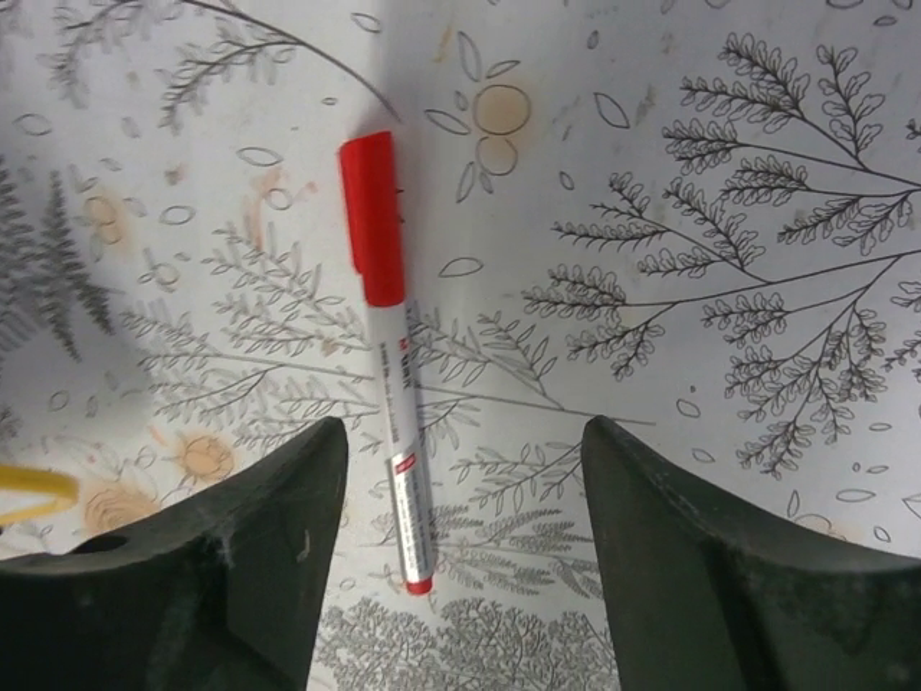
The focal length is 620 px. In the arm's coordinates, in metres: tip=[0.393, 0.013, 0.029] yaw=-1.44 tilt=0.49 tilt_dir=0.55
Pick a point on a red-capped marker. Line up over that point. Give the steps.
Red-capped marker: at (392, 347)
Spot straight below the gripper: (483, 381)
Gap right in the picture ~ -0.025 m
Gap up in the picture ~ 0.010 m
Picture right, in the arm's axes = (cos(yaw), sin(yaw)) = (cos(-1.44), sin(-1.44)) = (0.130, -0.991)
Picture up, in the arm's axes = (-sin(yaw), cos(yaw)) = (0.991, 0.130)
Move = gap right * picture right + gap up * picture up = -0.025 * (0.130, -0.991) + 0.010 * (0.991, 0.130) = (0.007, 0.026) m
Goal = tip + move = (0.393, 0.013) + (0.007, 0.026) = (0.400, 0.039) m
Length of the move = sqrt(0.007**2 + 0.026**2) = 0.027 m
Lined up already (within 0.02 m)? 0.027 >= 0.02, so no
